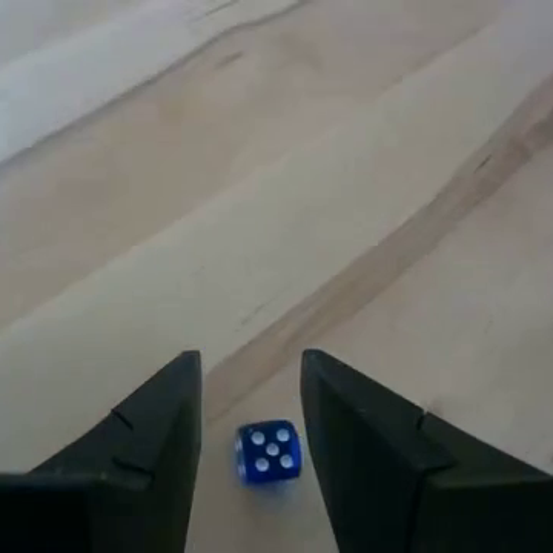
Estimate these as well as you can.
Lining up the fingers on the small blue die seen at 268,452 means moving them 4 mm to the right and 24 mm down.
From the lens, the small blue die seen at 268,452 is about 119 mm away.
